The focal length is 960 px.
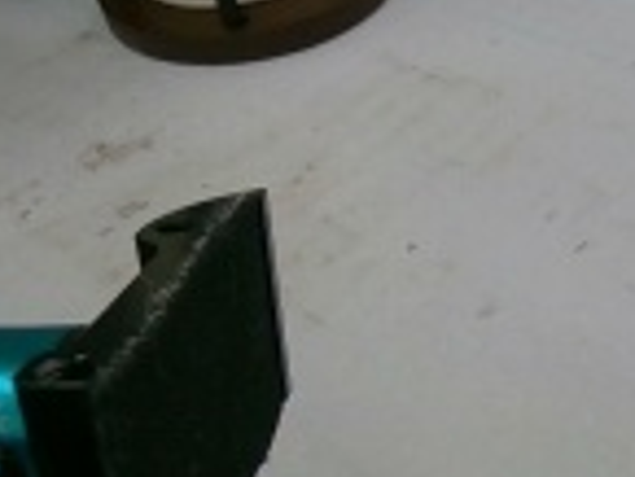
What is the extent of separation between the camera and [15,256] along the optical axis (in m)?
0.281

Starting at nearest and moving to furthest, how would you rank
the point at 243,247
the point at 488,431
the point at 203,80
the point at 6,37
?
the point at 243,247 < the point at 488,431 < the point at 203,80 < the point at 6,37

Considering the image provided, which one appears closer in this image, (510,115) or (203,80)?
(510,115)

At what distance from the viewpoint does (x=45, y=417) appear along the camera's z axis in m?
0.077

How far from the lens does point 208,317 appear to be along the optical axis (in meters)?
0.096

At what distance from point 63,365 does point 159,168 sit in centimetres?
22.2

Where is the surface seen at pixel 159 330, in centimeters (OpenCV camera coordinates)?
(-1.3, 0.8, 8.6)

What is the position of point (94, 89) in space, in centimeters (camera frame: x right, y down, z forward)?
(-7.0, -4.8, 33.9)

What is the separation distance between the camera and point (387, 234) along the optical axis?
0.844ft

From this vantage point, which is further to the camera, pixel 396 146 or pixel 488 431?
pixel 396 146

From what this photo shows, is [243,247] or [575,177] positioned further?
[575,177]

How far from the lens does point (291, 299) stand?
0.808 feet

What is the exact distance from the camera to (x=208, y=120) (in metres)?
0.314

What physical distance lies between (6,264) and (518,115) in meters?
0.149

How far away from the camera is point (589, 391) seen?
20.4 cm

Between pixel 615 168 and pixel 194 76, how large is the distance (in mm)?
147

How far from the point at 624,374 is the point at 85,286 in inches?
5.55

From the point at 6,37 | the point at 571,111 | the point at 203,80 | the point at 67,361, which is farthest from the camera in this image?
the point at 6,37

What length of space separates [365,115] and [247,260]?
19.9cm

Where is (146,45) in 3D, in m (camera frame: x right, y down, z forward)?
(-0.055, -0.065, 0.347)

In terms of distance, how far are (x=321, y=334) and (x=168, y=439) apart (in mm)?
150

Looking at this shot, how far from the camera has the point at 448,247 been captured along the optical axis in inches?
9.82

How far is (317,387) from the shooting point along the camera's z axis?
223 millimetres
